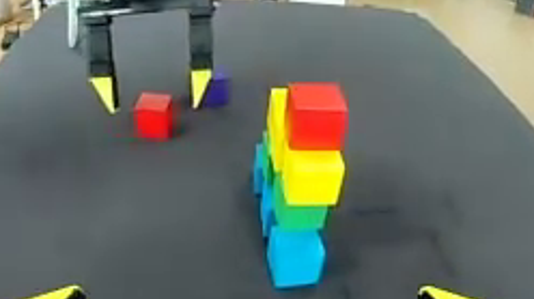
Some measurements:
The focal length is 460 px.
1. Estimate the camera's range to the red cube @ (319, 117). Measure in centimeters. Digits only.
25.3
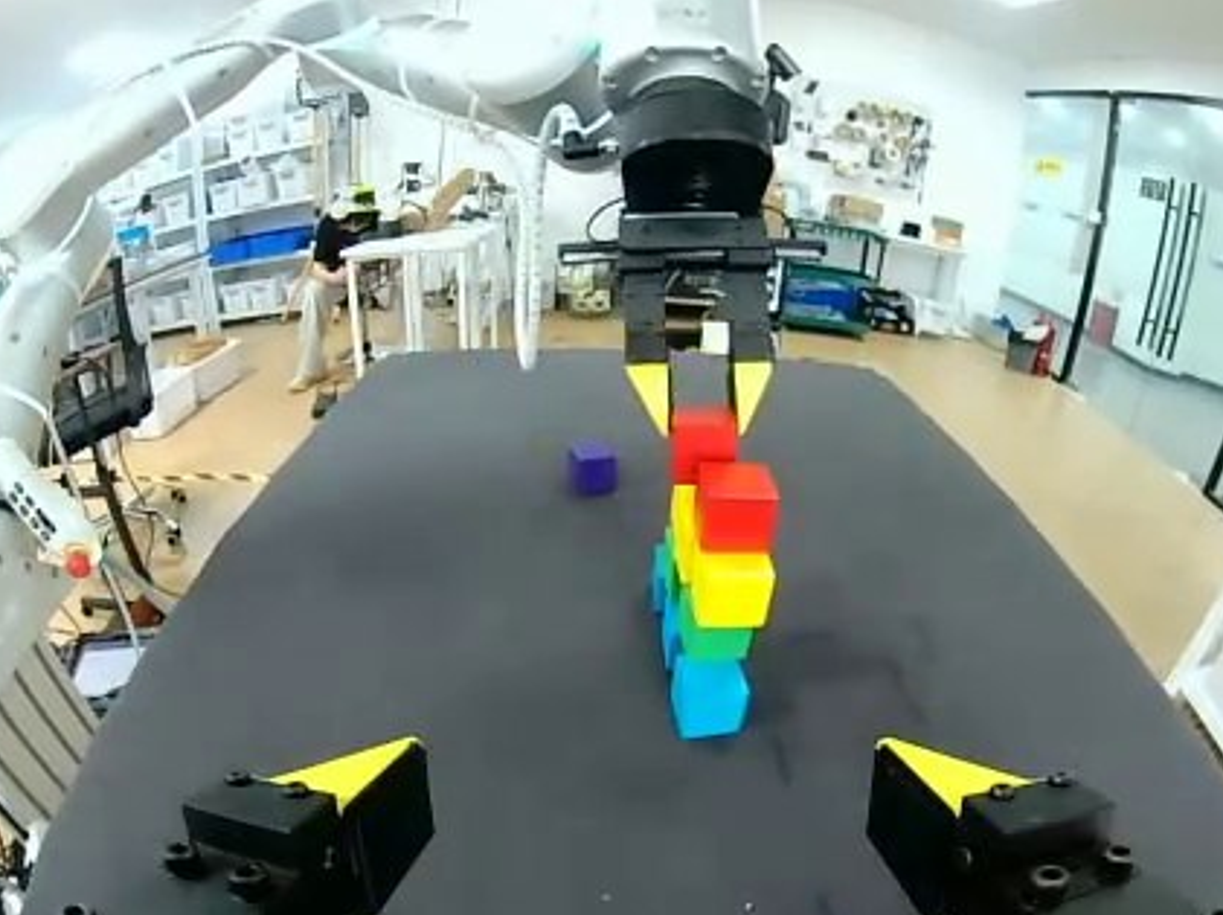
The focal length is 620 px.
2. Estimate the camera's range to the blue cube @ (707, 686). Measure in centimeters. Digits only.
27.9
